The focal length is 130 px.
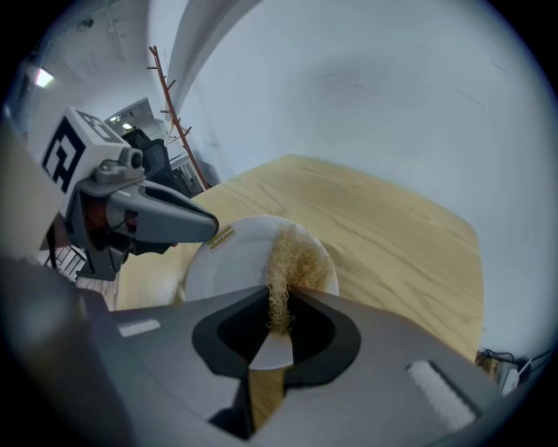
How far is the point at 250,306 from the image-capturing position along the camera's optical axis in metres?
0.074

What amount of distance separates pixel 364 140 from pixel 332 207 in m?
0.195

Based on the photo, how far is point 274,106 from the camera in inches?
14.37

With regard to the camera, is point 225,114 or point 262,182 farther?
point 225,114

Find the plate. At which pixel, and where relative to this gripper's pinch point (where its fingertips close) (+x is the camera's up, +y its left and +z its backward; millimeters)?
[231, 262], offset (4, 52, -43)

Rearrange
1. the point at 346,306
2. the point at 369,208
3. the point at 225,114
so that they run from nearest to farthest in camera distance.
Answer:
the point at 346,306, the point at 369,208, the point at 225,114

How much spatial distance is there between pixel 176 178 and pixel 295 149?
1128mm

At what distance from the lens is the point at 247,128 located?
54.0cm

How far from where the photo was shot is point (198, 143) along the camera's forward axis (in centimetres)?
120.4

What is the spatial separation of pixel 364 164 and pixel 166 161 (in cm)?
126.8

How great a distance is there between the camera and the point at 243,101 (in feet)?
1.435

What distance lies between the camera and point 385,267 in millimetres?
138

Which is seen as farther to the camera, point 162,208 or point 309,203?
point 309,203

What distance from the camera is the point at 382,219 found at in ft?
0.629

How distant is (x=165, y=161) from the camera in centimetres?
78.9

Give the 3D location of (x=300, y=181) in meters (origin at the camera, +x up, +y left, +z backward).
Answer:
(0.098, -0.049, -0.307)

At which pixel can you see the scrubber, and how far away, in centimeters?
(292, 262), 11.0 centimeters

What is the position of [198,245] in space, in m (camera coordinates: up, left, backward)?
(-0.041, 0.140, -0.203)

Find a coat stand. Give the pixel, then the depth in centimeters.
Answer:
(174,122), 64.9 centimeters

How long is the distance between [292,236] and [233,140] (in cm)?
81.2
